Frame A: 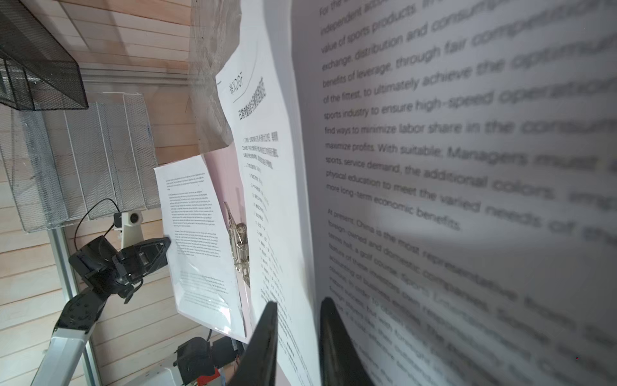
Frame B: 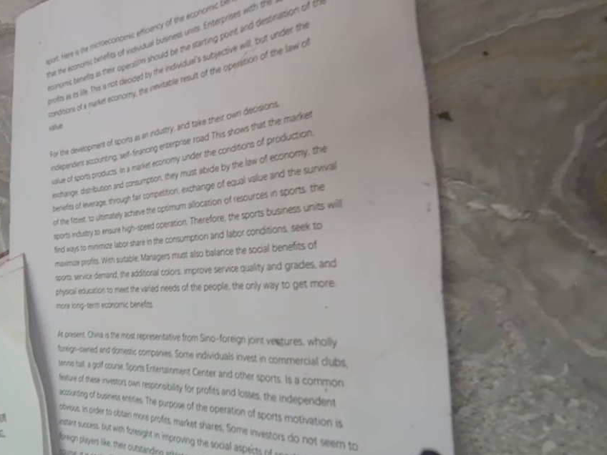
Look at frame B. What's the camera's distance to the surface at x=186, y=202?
I'd say 198mm.

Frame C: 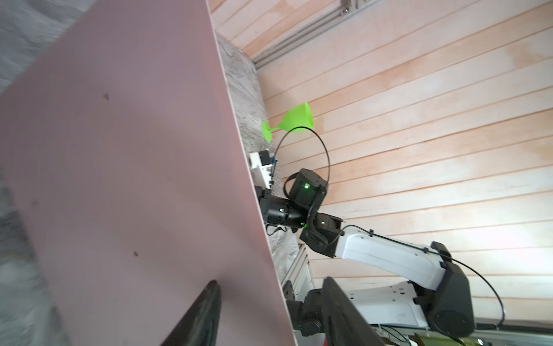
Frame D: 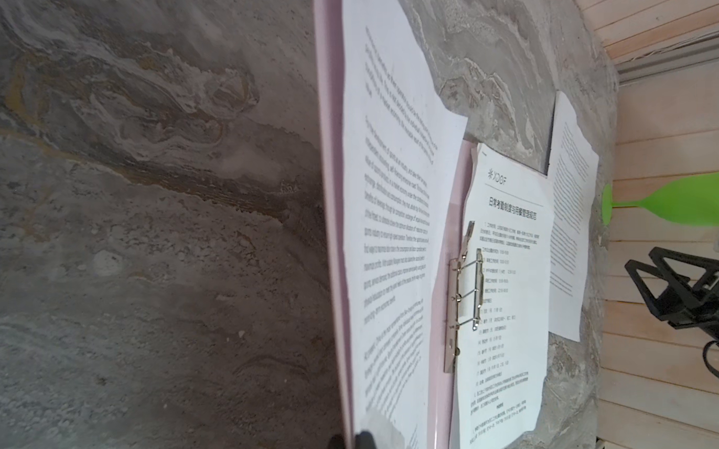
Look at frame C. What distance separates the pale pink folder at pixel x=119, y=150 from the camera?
That's 110mm.

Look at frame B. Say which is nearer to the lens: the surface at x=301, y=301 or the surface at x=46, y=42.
Closer: the surface at x=301, y=301

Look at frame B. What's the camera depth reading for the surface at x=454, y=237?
The camera is 160mm from the surface at x=454, y=237.

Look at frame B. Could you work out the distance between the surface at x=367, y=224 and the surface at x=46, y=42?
My estimate is 188mm.

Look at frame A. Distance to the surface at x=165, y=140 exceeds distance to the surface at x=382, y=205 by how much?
It's 692mm deeper.

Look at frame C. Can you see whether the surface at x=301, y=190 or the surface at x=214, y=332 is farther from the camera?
I'd go with the surface at x=301, y=190.

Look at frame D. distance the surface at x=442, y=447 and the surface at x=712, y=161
It's about 751mm.

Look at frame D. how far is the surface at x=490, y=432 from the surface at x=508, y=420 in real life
Roughly 49mm in a straight line.

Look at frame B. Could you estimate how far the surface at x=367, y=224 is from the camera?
Maybe 169mm.

